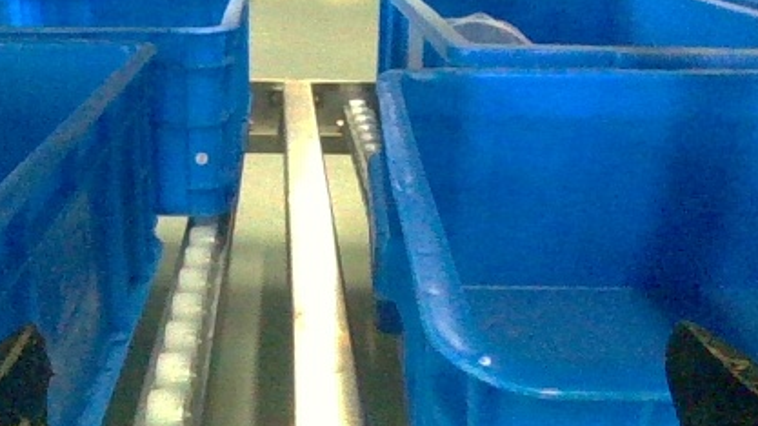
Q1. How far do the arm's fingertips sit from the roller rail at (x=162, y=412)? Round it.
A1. Approximately 35 cm.

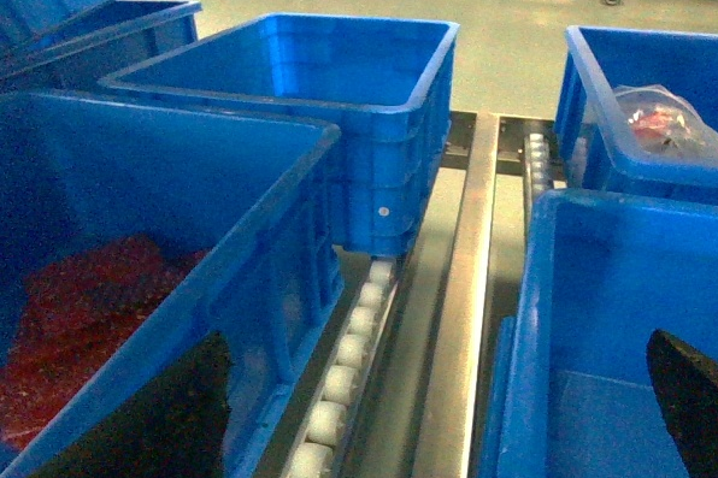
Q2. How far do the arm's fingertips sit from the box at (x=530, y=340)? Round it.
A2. Approximately 12 cm.

